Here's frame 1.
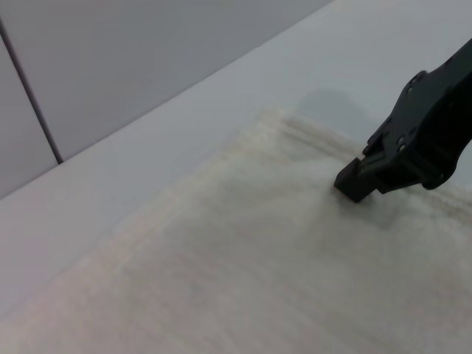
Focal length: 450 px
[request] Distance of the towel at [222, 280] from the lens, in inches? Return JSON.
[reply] {"answer_in": 10.1}
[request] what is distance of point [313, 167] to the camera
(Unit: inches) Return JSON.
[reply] {"answer_in": 12.5}
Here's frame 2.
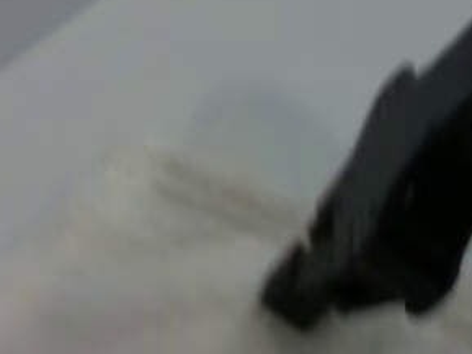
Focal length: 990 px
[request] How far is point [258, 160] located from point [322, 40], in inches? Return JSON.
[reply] {"answer_in": 3.2}
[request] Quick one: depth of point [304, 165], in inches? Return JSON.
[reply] {"answer_in": 14.7}
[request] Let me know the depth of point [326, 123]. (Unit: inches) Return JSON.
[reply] {"answer_in": 15.4}
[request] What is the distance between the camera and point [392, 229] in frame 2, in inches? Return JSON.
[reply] {"answer_in": 9.6}
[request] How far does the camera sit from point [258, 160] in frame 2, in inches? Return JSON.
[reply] {"answer_in": 14.9}
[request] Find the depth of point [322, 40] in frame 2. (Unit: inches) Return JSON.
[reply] {"answer_in": 17.1}
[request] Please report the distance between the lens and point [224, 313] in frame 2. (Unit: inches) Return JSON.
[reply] {"answer_in": 12.8}
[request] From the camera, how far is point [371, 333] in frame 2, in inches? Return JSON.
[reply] {"answer_in": 12.5}
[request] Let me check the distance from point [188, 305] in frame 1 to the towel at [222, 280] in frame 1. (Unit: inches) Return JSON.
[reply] {"answer_in": 0.9}
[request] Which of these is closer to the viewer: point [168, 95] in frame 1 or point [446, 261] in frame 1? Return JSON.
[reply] {"answer": "point [446, 261] in frame 1"}
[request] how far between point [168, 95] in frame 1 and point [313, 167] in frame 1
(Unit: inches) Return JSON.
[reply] {"answer_in": 5.9}
